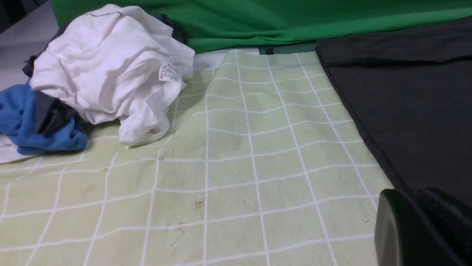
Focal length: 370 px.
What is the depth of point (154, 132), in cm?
42.3
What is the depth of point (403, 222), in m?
0.094
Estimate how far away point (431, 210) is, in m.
0.101
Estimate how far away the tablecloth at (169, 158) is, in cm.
39.7
